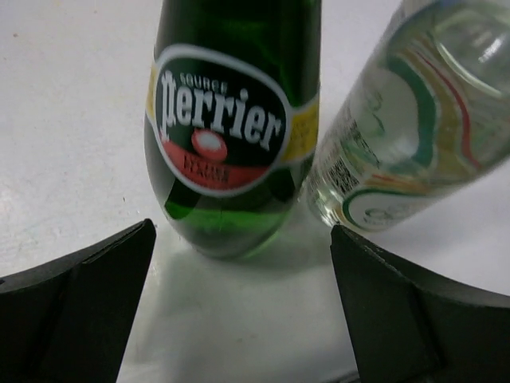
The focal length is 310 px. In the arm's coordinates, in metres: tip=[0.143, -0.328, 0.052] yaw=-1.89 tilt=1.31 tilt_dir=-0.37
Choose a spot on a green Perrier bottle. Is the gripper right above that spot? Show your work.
Green Perrier bottle: pixel (233, 111)
Where the gripper would land: (241, 230)
Error right in the picture ≈ -0.013 m
Error up in the picture ≈ 0.004 m
Picture right, in the arm's axes = (cos(yaw), sin(yaw)) = (cos(-1.89), sin(-1.89)) = (-0.314, -0.949)
Picture up, in the arm's axes = (-sin(yaw), cos(yaw)) = (0.949, -0.314)
Move = error right · picture right + error up · picture up = -0.013 · (-0.314, -0.949) + 0.004 · (0.949, -0.314) = (0.008, 0.011) m
Goal = tip + move = (0.143, -0.328) + (0.008, 0.011) = (0.151, -0.317) m
Length of the move = √(0.008² + 0.011²) = 0.014 m
Lined up (within 0.02 m)? 0.014 < 0.02, so yes
